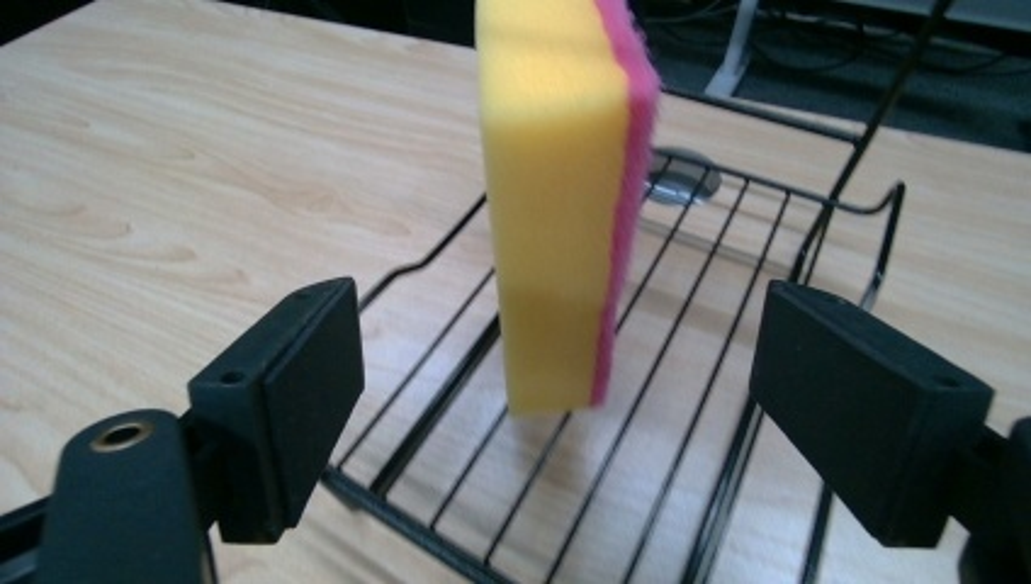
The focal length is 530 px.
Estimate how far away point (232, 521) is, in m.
0.071
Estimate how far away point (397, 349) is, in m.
0.228
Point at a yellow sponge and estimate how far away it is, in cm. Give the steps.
Position in the image: (560, 193)
Endpoints: (490, 208), (641, 199)
Apparent span = sqrt((641 - 490)^2 + (208 - 199)^2) = 151 px
Physical span: about 2.8 cm
Distance = focal length * physical span / apparent span = 530 * 2.8 / 151 = 9.8 cm
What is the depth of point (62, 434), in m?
0.211
